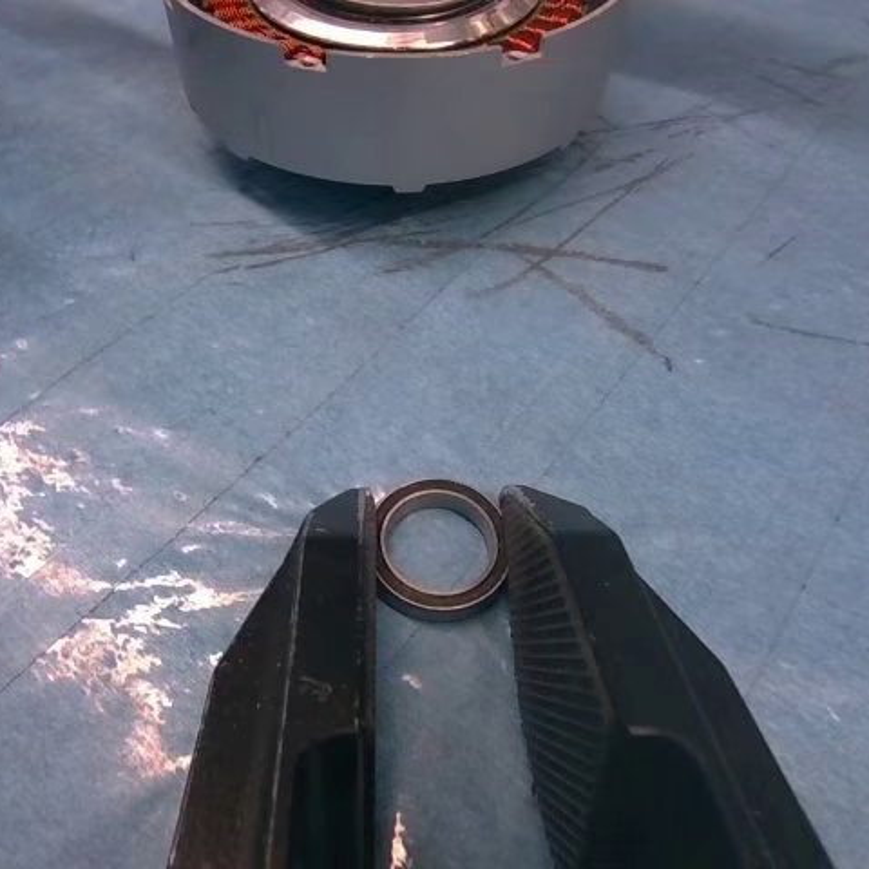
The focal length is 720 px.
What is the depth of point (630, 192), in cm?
15.2
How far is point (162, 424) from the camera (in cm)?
11.8
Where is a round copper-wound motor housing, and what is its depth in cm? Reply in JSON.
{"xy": [410, 116], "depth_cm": 12.5}
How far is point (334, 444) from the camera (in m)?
0.116
